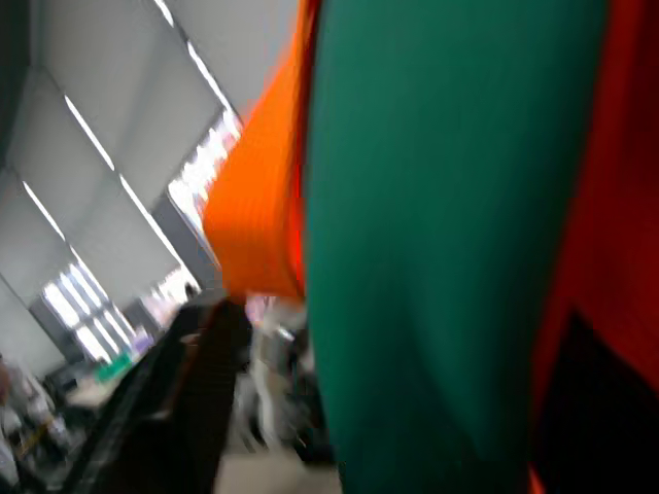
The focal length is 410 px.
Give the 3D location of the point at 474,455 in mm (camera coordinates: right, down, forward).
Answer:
(23, 32, 61)

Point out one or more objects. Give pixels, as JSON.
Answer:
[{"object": "backpack", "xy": [432, 257]}]

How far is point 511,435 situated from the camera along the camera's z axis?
6.3 centimetres

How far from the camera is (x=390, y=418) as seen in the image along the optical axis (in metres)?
0.061

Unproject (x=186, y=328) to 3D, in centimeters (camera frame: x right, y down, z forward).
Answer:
(-2.5, 1.5, 7.3)

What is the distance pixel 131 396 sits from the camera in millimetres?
62

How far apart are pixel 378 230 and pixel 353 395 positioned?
0.026 metres

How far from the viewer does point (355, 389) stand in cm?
6.3

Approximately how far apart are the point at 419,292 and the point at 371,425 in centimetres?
2.2

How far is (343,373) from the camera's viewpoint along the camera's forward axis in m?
0.063

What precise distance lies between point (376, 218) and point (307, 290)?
0.74 inches

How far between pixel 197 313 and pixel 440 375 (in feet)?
0.145

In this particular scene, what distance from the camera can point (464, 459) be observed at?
6.1 cm

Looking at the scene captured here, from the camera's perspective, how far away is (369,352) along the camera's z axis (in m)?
0.060

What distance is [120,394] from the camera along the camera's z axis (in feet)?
0.209
